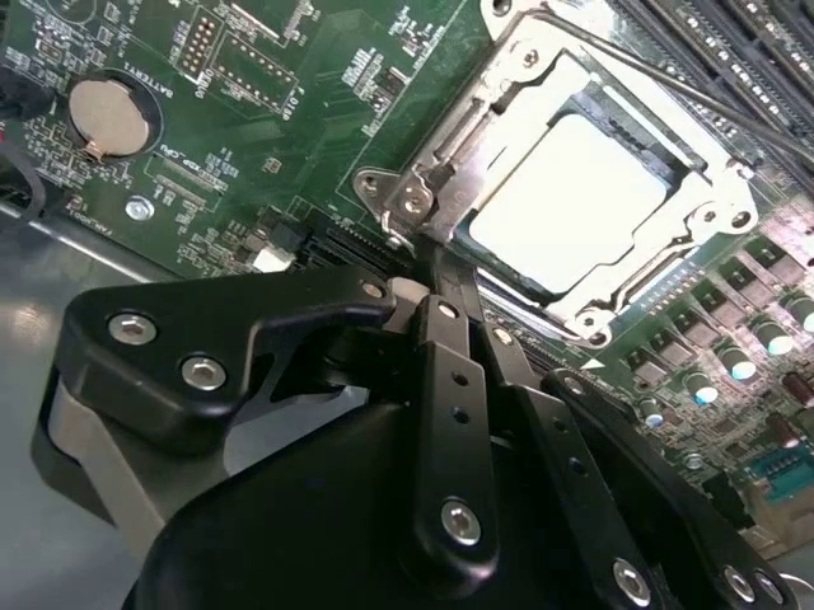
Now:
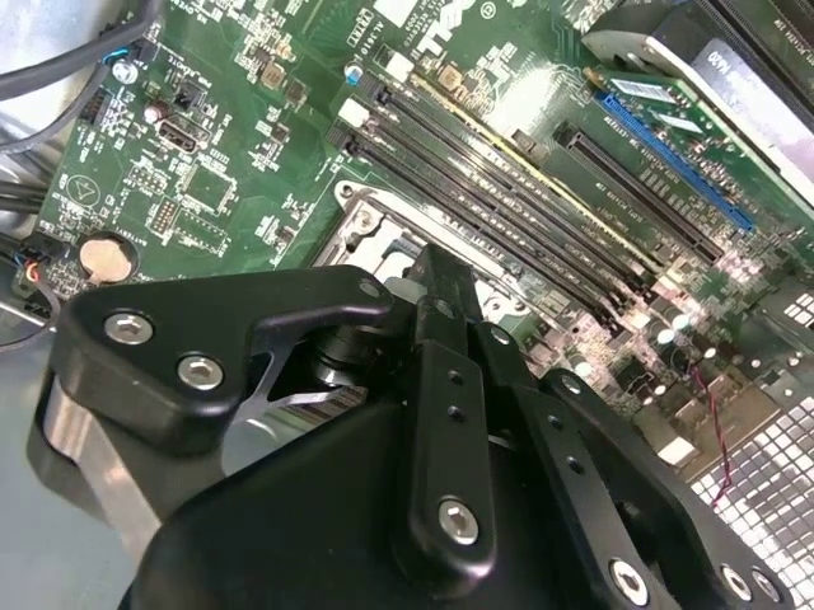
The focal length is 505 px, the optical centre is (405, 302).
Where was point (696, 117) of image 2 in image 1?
out of view
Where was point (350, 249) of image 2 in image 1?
[497, 109]
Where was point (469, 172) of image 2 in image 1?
out of view
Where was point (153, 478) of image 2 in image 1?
on the gripper
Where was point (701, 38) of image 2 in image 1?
out of view
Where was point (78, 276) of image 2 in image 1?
[72, 146]
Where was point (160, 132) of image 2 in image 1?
out of view
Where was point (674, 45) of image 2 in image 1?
out of view
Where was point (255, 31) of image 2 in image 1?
out of view
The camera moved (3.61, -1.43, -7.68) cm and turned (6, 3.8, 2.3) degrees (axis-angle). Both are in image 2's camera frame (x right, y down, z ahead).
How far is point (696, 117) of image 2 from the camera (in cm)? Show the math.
In image 1: out of view, so can't triangulate
Depth by eye ~ 13.6 cm
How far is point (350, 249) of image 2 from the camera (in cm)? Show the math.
In image 1: (497, 109)
Lens distortion: small
Corrected for the turn = (497, 109) rotated by (-6, -3.8, -2.3) degrees = (454, 166)
Disparity in x = 454 - 350 = 104 px
Pixels from centre = 454 - 405 = 49 px
Depth = (focal length * move right - pixels from centre * move ahead) / disparity = (505 * 3.61 - 49 * (-7.68)) / 104 = (1823.05 - (-376.32)) / 104 = 2199.37 / 104 = 21.1 cm
